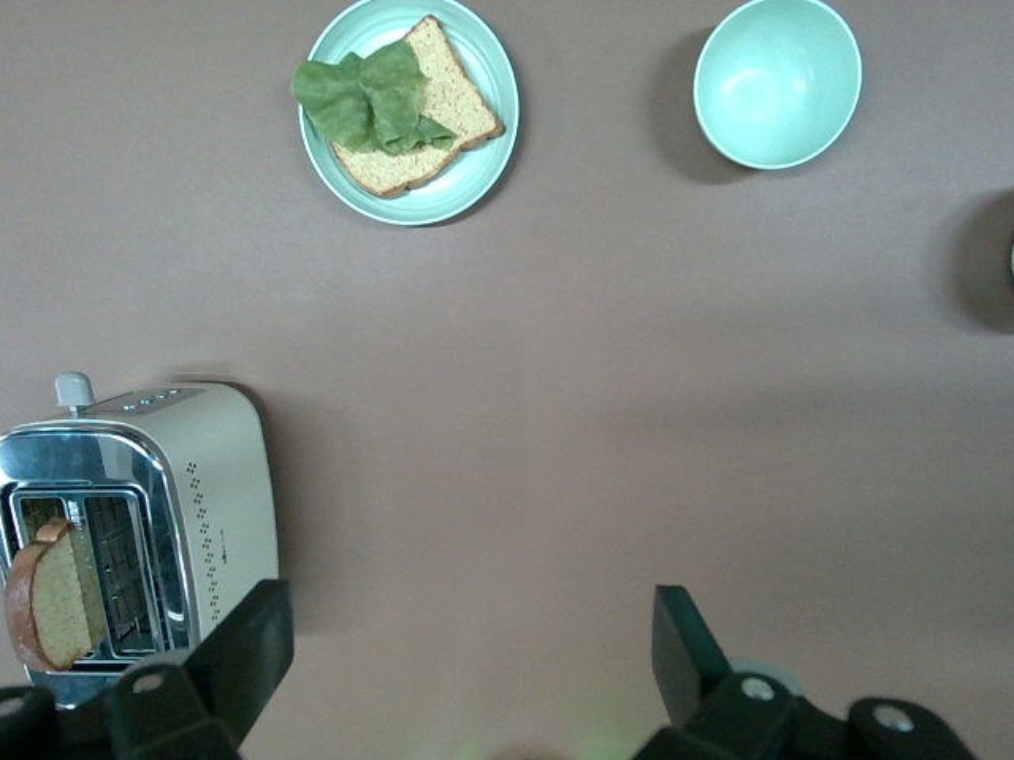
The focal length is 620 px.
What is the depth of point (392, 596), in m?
0.670
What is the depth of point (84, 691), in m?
0.510
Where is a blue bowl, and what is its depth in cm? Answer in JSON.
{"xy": [780, 67], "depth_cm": 53.4}
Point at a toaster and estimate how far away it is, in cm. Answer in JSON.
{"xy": [156, 474], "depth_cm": 46.7}
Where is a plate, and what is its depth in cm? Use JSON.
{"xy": [371, 24], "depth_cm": 54.6}
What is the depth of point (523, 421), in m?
0.623
